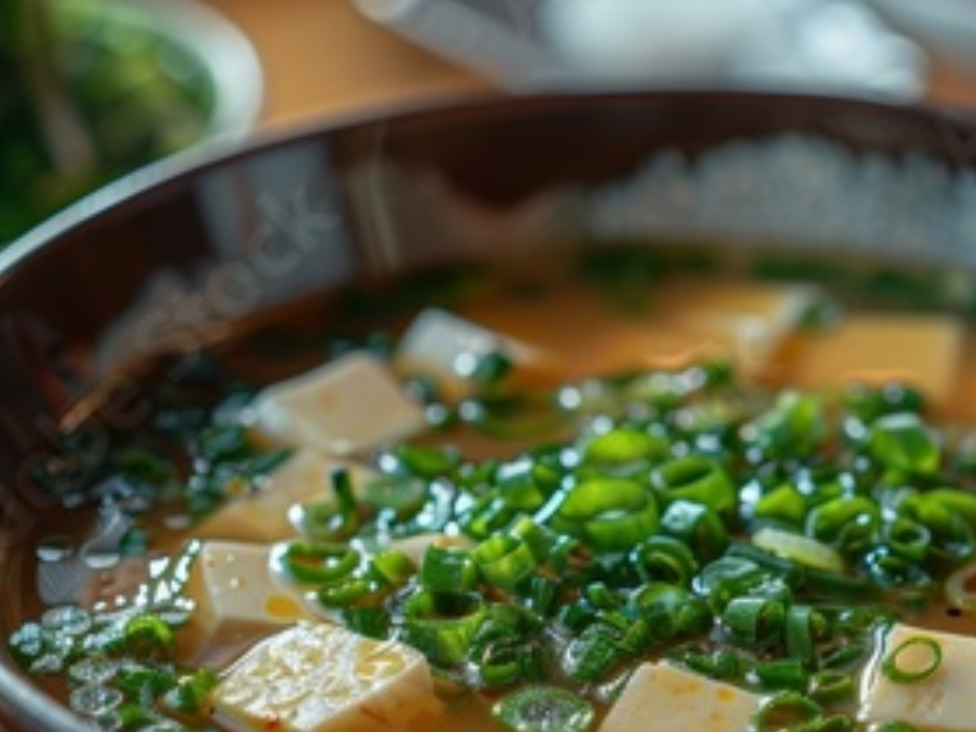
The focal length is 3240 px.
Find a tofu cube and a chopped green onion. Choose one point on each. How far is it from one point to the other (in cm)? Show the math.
Tofu cube: at (323, 688), depth ≈ 35.8 cm
Chopped green onion: at (610, 513), depth ≈ 38.6 cm
Difference across the image ≈ 3.7 cm
Depth difference = 38.6 - 35.8 = 2.8 cm
Distance = √(difference across the image² + depth difference²) = √(3.7² + 2.8²) = 4.6 cm
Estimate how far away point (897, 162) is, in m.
0.443
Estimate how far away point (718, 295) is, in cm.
45.7
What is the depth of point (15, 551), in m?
0.391
